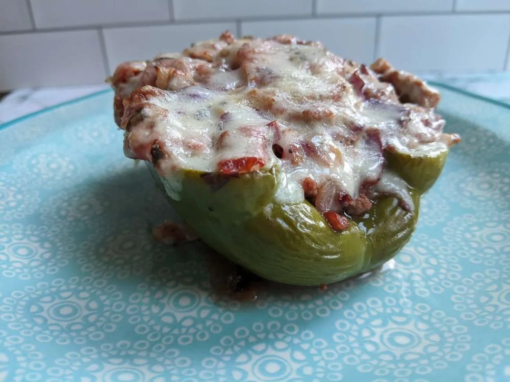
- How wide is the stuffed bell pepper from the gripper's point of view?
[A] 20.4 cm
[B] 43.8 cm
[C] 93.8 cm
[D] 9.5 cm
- [D] 9.5 cm
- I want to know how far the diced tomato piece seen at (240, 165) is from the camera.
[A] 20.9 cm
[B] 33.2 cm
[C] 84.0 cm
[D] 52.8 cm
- [A] 20.9 cm
